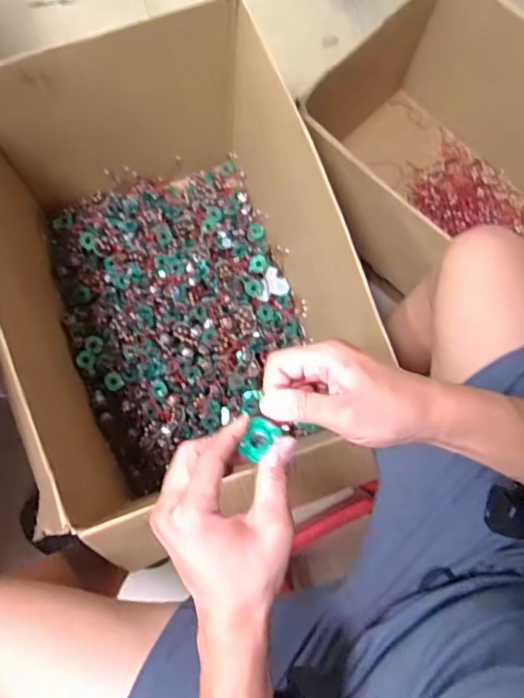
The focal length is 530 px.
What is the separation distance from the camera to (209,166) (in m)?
1.180

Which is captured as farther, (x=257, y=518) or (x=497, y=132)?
(x=497, y=132)

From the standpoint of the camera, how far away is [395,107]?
1.251 metres

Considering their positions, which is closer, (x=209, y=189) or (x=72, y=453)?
(x=72, y=453)

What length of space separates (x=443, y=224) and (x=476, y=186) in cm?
14.1

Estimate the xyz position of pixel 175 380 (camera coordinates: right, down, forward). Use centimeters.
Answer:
(-16.3, 5.9, 99.6)

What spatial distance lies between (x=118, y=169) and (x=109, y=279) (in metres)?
0.223

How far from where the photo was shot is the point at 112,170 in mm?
1050

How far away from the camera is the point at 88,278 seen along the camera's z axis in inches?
41.71

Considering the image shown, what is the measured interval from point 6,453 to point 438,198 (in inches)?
42.41

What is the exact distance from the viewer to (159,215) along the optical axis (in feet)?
3.651

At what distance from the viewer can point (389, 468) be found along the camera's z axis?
627 mm

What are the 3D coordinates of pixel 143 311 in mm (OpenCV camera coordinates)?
(-231, -72, 1024)

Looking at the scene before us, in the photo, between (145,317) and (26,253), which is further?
(145,317)

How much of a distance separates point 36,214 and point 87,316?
0.216 metres

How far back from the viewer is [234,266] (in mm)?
1086

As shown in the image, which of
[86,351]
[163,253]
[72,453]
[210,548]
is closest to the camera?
[210,548]

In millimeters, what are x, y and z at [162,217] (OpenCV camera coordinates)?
(-211, -277, 1111)

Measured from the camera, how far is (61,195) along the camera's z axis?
1032 millimetres

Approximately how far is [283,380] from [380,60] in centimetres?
83.1

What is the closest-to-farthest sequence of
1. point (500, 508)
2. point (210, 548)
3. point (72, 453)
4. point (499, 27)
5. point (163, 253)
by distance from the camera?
point (210, 548)
point (500, 508)
point (72, 453)
point (163, 253)
point (499, 27)

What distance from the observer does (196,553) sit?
33.2cm

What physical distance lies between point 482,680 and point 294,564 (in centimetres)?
75.6
